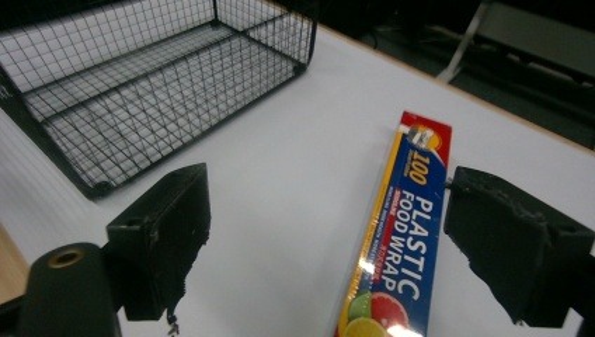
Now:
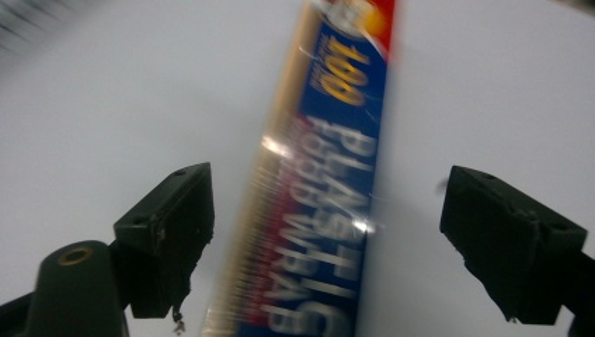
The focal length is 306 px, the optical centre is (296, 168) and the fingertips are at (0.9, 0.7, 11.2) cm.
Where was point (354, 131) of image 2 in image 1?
[428, 201]
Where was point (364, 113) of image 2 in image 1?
[434, 193]
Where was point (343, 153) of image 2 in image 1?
[422, 211]
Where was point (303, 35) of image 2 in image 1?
[399, 149]
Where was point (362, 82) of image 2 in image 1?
[432, 176]
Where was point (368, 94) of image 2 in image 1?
[435, 183]
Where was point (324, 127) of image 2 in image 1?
[412, 197]
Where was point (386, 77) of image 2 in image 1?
[446, 174]
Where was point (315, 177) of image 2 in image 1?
[407, 221]
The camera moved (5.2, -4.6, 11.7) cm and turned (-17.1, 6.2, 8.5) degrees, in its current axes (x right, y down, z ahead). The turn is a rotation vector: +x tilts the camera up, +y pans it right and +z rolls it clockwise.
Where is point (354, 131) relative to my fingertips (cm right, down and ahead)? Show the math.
In image 1: (428, 201)
Lens distortion: small
With the camera's turn undone = (428, 201) rotated by (17.1, -6.2, -8.5) degrees = (389, 92)
Disparity in y = 92 - 131 = -39 px
Pixels from centre = 92 - 168 = -76 px
Depth = (focal length × move down - pixels from centre × move ahead) / disparity = (306 × (-4.6) - (-76) × 11.7) / (-39) = (-1407.6 - (-889.2)) / (-39) = -518.4 / (-39) = 13.3 cm
Right of the camera = (x - centre x) × depth / focal length = (354 - 296) × 13.3 / 306 = 2.5 cm
Down from the camera = (y - centre y) × depth / focal length = (131 - 168) × 13.3 / 306 = -1.6 cm
From the fingertips = (right, down, depth) - fingertips = (2.5, -1.6, 13.3) - (0.9, 0.7, 11.2) = (1.6, -2.3, 2.1) cm
Is that point where the fingertips would close? no
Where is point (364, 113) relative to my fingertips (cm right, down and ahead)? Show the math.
In image 1: (434, 193)
Lens distortion: small
With the camera's turn undone = (434, 193) rotated by (17.1, -6.2, -8.5) degrees = (395, 83)
Disparity in x = 395 - 364 = 31 px
Pixels from centre = 395 - 296 = 99 px
Depth = (focal length × move right - pixels from centre × move ahead) / disparity = (306 × 5.2 - 99 × 11.7) / 31 = (1591.2 - 1158.3) / 31 = 432.9 / 31 = 14.0 cm
Right of the camera = (x - centre x) × depth / focal length = (364 - 296) × 14.0 / 306 = 3.1 cm
Down from the camera = (y - centre y) × depth / focal length = (113 - 168) × 14.0 / 306 = -2.5 cm
From the fingertips = (right, down, depth) - fingertips = (3.1, -2.5, 14.0) - (0.9, 0.7, 11.2) = (2.2, -3.2, 2.8) cm
Is that point where the fingertips would close? no
